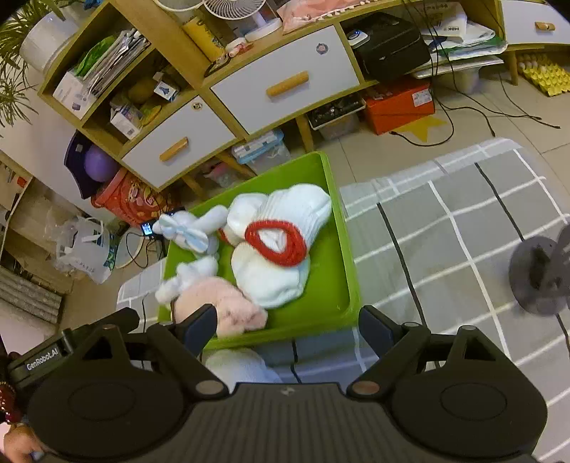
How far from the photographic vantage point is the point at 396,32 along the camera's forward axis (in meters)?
0.456

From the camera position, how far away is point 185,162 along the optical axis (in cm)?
78.9

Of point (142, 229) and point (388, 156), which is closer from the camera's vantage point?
point (388, 156)

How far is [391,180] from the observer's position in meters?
0.306

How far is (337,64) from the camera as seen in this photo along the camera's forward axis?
56.2 centimetres

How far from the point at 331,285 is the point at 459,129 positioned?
2.311 ft

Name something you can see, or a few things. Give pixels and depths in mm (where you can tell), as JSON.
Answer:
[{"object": "blue bow", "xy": [185, 228], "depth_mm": 313}, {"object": "red ring", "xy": [278, 242]}, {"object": "grey desk fan", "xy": [542, 274]}, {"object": "green tray", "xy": [335, 285], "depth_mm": 280}, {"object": "pink plush", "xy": [224, 306], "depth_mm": 266}, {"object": "white plush", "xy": [239, 363], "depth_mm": 240}]

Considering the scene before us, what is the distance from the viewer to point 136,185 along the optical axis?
92.5cm

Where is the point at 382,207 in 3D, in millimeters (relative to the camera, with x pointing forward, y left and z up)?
(296, -113, 45)

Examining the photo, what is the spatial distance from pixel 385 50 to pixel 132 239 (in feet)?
4.367

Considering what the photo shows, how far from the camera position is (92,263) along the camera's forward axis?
1.136 m

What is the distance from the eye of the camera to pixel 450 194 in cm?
25.6

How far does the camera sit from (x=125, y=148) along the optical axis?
702 mm

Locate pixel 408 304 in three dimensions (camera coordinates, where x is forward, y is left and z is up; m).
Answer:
(0.234, -0.119, -0.057)

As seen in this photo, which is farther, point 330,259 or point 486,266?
point 330,259

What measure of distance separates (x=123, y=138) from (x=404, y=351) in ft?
3.118

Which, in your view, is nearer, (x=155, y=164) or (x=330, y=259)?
(x=330, y=259)

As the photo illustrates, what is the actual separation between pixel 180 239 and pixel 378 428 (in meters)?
0.327
